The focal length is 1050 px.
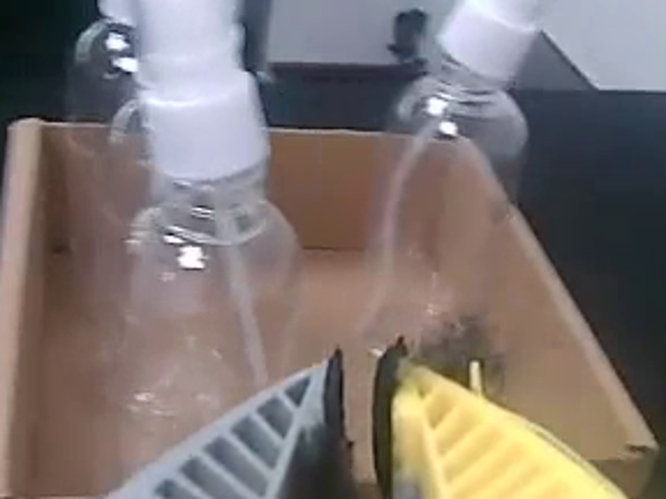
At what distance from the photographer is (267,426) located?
0.385ft

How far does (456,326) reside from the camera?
0.353 m

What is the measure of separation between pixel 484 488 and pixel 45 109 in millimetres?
370

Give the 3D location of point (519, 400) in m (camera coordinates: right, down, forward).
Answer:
(0.056, 0.046, 0.317)

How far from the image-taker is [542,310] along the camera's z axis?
0.303 meters

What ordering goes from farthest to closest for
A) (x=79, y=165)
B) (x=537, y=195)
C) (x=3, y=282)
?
1. (x=537, y=195)
2. (x=79, y=165)
3. (x=3, y=282)

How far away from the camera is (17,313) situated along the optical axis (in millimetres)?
269

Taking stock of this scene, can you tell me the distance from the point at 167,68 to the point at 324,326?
16.0 cm

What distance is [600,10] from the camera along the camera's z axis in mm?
1210

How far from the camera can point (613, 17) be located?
119.1cm

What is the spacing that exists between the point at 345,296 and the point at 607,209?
14.4cm

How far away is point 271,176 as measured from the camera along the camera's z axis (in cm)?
36.6

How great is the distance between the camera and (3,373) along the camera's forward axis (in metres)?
0.252

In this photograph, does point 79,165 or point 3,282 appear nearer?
point 3,282

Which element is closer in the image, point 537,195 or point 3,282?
point 3,282

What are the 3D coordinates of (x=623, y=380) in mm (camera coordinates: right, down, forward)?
(101, 46, 360)

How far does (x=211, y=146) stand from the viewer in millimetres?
217

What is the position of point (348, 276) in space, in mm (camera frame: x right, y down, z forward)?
(5, 9, 378)

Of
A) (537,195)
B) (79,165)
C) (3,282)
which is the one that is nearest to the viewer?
(3,282)

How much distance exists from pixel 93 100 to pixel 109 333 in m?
0.078

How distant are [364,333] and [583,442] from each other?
9.7 cm

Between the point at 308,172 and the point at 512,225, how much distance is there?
0.261 feet
